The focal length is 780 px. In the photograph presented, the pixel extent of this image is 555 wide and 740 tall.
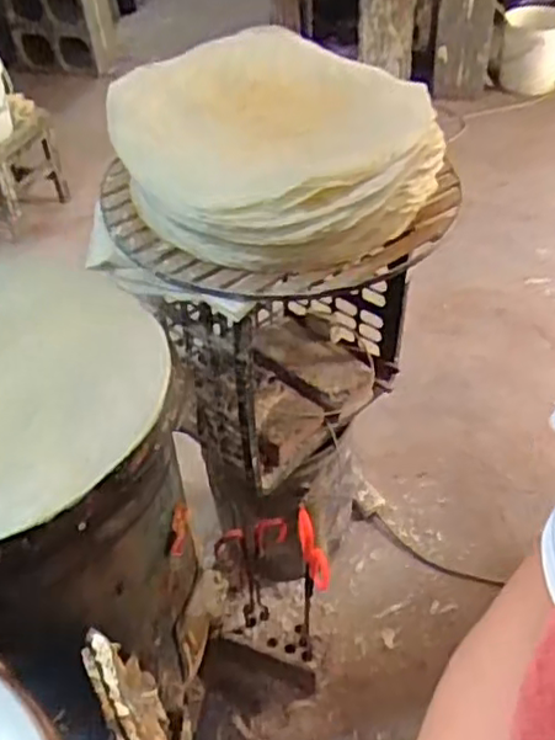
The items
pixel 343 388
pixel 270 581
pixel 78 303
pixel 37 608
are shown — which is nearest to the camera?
pixel 37 608

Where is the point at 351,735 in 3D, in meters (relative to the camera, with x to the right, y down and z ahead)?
(0.134, 0.665, 1.373)

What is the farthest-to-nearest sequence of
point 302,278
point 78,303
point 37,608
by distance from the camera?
point 302,278
point 78,303
point 37,608

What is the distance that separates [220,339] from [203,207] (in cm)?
27.2

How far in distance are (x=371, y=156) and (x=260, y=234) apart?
5.95 inches

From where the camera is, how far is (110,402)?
2.477 feet

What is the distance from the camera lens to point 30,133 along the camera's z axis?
2698 millimetres

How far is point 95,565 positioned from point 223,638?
0.760m

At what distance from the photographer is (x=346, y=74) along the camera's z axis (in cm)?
106.9

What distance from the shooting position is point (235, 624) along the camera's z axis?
149.1 cm

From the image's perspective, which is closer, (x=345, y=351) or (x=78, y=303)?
(x=78, y=303)

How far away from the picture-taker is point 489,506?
171.4 centimetres

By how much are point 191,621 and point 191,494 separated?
0.868 meters

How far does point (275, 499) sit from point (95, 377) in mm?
671

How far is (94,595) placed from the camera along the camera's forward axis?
0.774 metres

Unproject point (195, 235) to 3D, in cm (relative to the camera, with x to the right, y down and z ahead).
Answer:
(-9.7, -15.8, 93.6)

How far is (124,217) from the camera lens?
3.427 feet

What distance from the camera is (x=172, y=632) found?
0.914 m

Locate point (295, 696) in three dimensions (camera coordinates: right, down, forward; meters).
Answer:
(0.034, 0.612, 1.423)

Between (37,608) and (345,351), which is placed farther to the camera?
(345,351)

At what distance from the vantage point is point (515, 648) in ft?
1.189

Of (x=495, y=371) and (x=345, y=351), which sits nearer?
(x=345, y=351)

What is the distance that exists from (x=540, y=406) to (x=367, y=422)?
0.434 m
